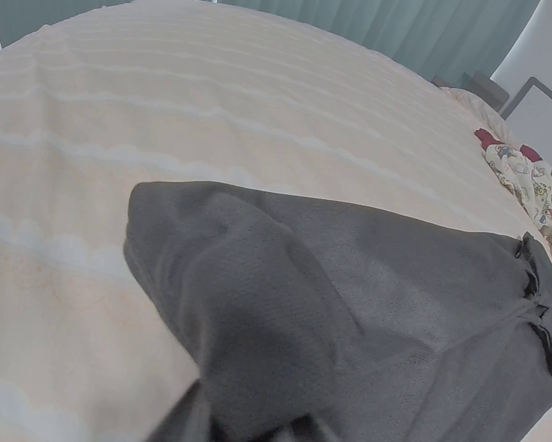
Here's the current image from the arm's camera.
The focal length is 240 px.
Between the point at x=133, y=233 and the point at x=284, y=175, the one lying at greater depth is the point at x=284, y=175.
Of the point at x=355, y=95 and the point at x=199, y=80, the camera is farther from the point at x=355, y=95.
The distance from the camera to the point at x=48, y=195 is 4.1 inches.
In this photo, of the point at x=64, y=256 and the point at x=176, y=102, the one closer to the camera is the point at x=64, y=256.
